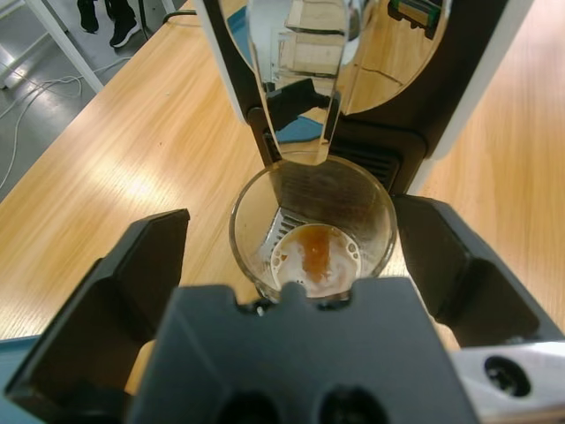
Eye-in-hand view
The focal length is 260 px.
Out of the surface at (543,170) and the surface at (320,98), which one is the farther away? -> the surface at (543,170)
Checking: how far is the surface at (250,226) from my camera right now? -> 126 mm
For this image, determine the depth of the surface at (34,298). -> 233 mm
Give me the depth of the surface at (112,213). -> 264 mm
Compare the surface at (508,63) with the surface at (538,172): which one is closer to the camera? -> the surface at (538,172)
